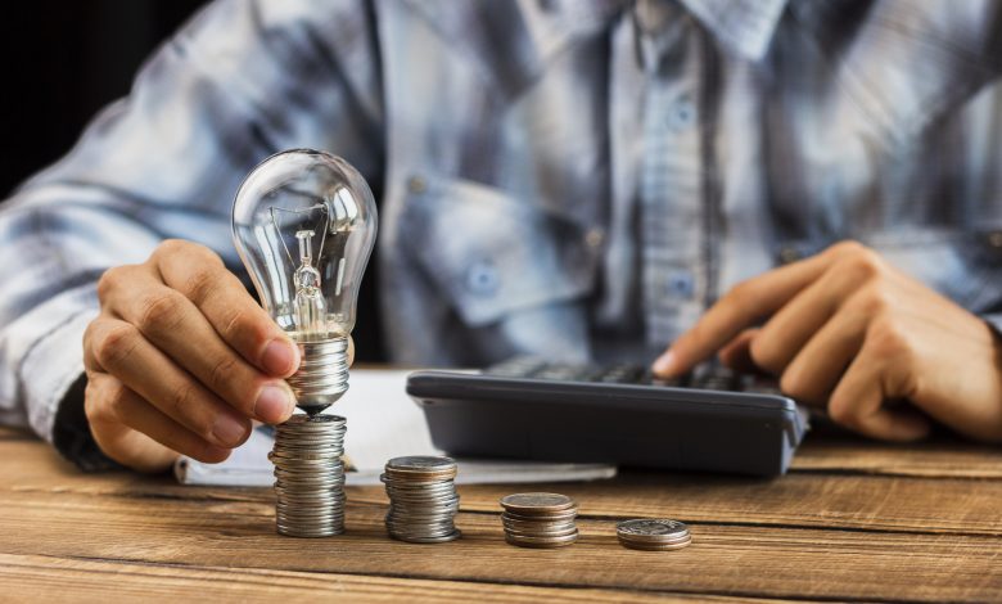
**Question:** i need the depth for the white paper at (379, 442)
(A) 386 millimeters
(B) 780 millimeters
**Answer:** (B)

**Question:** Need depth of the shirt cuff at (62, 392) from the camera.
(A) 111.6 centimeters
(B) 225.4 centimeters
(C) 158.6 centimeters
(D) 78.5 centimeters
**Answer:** (D)

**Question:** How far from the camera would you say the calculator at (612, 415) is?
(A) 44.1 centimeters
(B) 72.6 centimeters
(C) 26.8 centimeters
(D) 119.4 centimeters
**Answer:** (B)

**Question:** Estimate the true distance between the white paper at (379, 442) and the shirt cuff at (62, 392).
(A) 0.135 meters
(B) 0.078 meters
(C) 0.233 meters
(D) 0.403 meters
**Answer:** (A)

